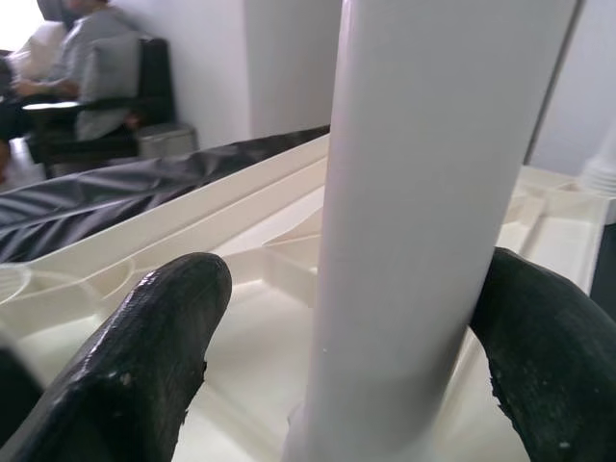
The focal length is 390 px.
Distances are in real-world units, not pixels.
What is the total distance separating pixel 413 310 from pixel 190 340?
4.3cm

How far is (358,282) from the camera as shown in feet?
0.247

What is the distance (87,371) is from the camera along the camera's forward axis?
0.057 metres

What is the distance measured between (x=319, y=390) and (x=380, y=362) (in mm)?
19

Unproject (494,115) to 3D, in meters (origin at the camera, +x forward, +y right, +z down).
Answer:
(0.063, 0.030, -0.018)

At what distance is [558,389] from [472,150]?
4.2 cm

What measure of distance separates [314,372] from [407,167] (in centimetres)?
5.3

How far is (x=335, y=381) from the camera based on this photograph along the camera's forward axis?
0.085 meters

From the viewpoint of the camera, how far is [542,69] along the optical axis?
0.204 feet

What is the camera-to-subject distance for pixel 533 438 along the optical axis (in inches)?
2.64

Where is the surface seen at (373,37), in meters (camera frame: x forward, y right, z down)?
(0.063, 0.011, -0.031)

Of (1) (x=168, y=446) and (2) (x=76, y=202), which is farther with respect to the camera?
(2) (x=76, y=202)

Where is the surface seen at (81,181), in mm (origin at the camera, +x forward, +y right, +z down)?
(479, -281, -54)

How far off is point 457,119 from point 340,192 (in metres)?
0.024

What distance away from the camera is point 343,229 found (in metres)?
0.075

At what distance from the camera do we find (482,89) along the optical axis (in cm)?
6.2

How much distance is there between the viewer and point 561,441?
0.202ft

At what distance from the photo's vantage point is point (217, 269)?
0.091 metres

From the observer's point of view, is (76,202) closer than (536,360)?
No
